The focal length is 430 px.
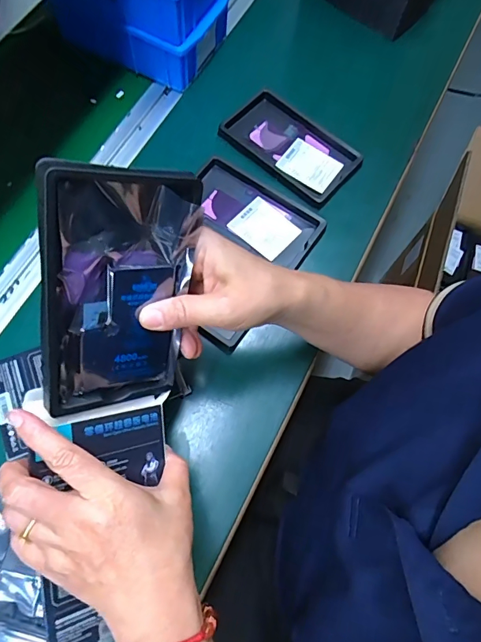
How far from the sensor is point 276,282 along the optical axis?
1.001ft

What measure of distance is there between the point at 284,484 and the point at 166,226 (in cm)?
32.7

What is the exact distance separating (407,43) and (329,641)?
2.377ft

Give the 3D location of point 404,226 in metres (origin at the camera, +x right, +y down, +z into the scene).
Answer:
(0.495, -0.283, 1.315)

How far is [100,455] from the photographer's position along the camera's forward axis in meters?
0.297

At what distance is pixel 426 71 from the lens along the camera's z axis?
0.714 m

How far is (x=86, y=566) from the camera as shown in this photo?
25.3 cm

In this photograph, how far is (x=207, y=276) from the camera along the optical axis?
0.295m

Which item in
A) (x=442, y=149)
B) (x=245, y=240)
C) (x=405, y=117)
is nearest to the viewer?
(x=245, y=240)

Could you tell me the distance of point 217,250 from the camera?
29.3 centimetres

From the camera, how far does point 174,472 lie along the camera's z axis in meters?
0.314

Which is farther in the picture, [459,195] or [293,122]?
[459,195]

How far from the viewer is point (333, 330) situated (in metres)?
0.358

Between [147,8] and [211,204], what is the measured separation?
21.3 centimetres

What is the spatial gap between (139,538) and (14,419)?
107 millimetres

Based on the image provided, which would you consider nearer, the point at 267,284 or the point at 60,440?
the point at 60,440

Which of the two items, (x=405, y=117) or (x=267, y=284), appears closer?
(x=267, y=284)

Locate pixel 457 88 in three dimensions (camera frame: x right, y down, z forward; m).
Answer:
(0.488, -0.521, 0.994)

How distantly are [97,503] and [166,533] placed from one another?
0.048 meters

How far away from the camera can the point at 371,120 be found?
0.813 metres

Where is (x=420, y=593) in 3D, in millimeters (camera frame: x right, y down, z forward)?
(81, 123, 188)

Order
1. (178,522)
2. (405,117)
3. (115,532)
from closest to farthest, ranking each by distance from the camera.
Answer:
(115,532), (178,522), (405,117)

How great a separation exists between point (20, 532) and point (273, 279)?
0.753 feet
